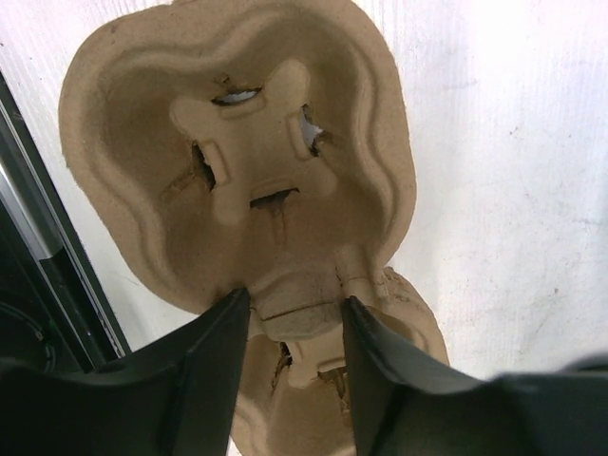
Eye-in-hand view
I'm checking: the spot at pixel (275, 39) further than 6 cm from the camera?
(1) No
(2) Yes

2

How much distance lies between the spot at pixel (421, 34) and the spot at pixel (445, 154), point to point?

6 cm

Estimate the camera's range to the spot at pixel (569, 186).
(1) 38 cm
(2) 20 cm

2

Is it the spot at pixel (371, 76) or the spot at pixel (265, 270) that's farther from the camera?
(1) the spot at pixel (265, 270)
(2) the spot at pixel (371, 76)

1

